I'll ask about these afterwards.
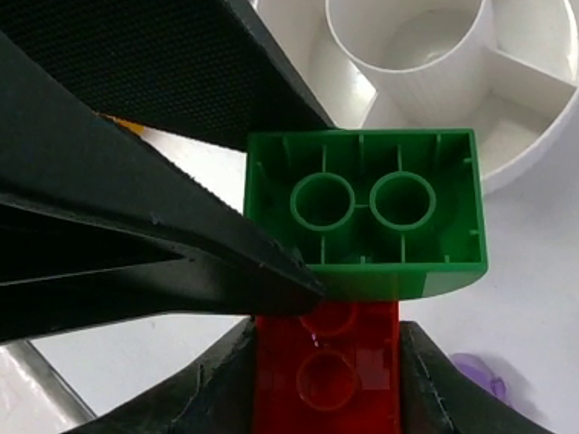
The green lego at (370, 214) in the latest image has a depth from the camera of 11.8 centimetres.
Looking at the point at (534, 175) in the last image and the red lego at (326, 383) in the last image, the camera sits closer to the red lego at (326, 383) in the last image.
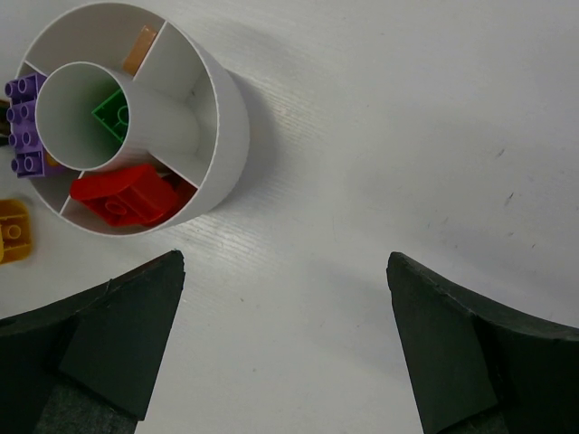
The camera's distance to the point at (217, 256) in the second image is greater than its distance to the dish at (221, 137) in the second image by 10.4 centimetres.
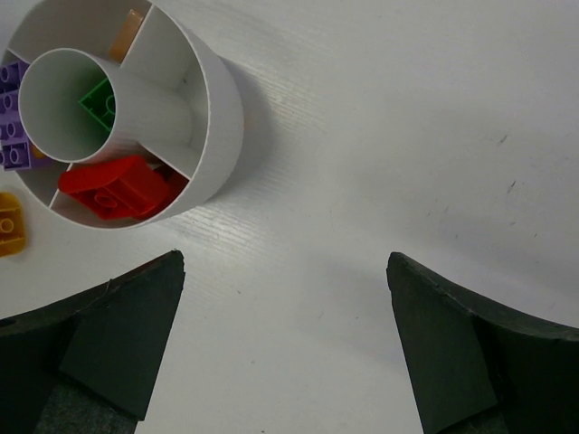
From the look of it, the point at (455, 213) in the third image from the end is 11.9 centimetres from the camera.
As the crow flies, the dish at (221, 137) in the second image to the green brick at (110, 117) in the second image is 8.2 centimetres.
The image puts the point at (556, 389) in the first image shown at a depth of 30.5 centimetres.
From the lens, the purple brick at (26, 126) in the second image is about 22.5 centimetres away.
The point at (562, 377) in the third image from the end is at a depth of 30.4 centimetres.
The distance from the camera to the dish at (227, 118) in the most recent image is 23.3 centimetres.
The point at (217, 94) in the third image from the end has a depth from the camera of 12.0 centimetres.
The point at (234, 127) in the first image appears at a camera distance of 12.9 centimetres.
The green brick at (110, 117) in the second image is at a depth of 23.7 centimetres.
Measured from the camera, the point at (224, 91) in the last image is 23.0 centimetres away.
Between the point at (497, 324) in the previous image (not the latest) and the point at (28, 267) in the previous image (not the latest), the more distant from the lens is the point at (28, 267) in the previous image (not the latest).
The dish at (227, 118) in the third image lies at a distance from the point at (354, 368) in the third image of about 23.6 centimetres.
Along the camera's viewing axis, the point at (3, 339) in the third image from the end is 10.3 centimetres out.
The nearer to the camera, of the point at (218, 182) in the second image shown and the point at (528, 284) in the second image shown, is the point at (218, 182) in the second image shown.
